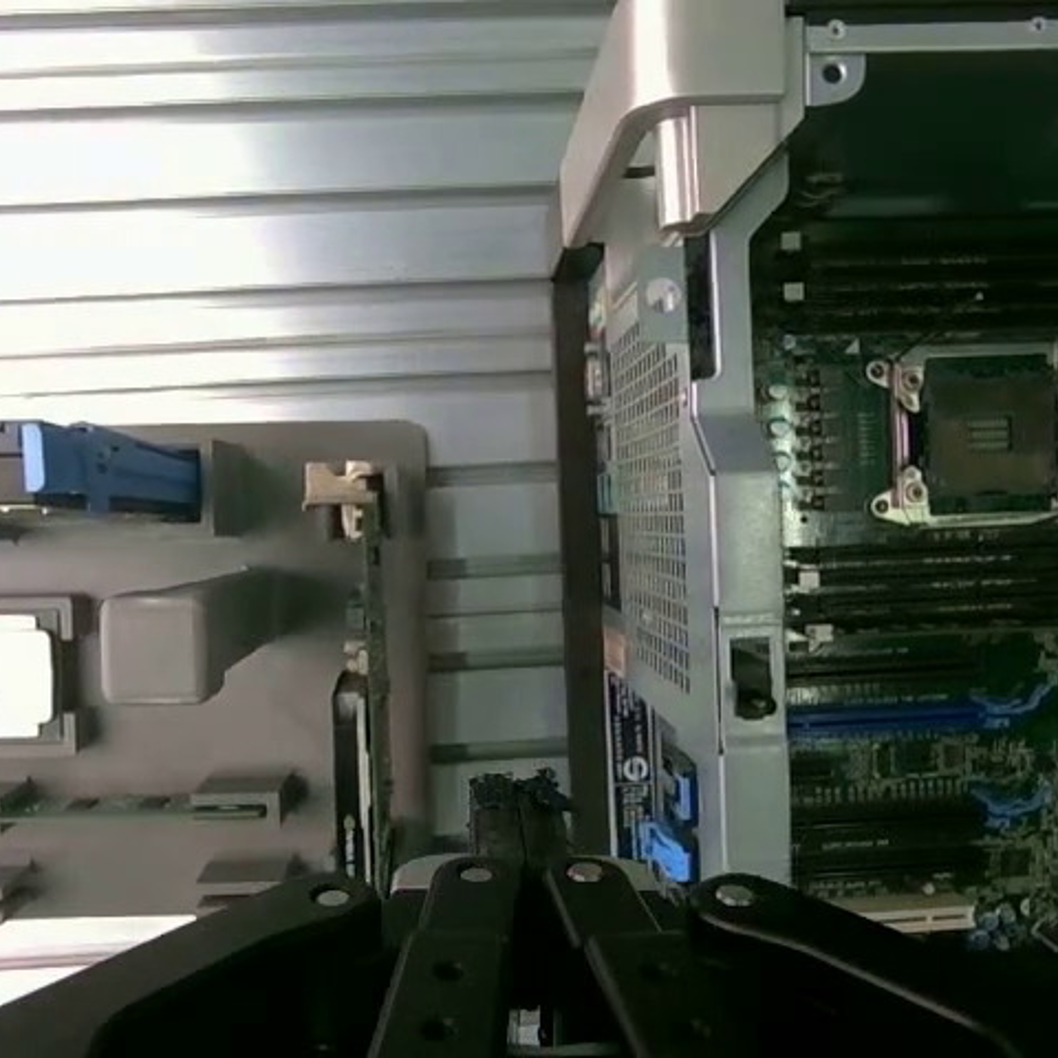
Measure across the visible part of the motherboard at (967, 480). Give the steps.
Physical size ≈ 30.2 cm
Endpoints: (967, 219), (967, 944)
Size in the image = 944 - 219 = 725 px
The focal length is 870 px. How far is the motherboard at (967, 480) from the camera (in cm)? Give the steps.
Distance from the camera = focal length · physical size / size in the image = 870 · 30.2 / 725 = 36.2 cm
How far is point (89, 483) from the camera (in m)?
0.228
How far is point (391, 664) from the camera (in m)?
0.369
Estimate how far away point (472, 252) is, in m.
0.372
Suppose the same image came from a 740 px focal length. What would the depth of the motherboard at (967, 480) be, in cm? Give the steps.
Distance from the camera = focal length · physical size / size in the image = 740 · 30.2 / 725 = 30.8 cm
